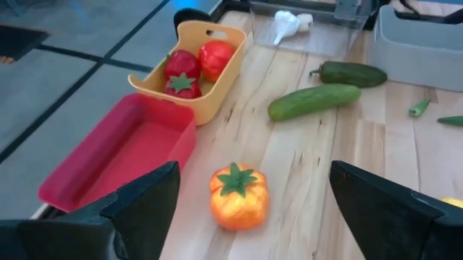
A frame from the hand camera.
how far sideways is the orange-red toy tomato at (218,50) from the tool tip -> Probably 4.0 centimetres to the left.
how far sideways is the orange pepper at (240,198) from the tool tip -> Probably 0.3 centimetres to the left.
how far sideways is the orange-yellow bin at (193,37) from the tool tip -> Probably 9.4 centimetres to the left.
Along the viewing direction, how far away is the orange-yellow bin? -> That's 47.6 centimetres.
Determine if the end effector, advanced 8.2 centimetres along its pointing direction, would still be short of the orange pepper at (240,198). Answer yes or no. -> yes
what depth is the orange-red toy tomato at (218,50) at -> Approximately 42.7 centimetres.
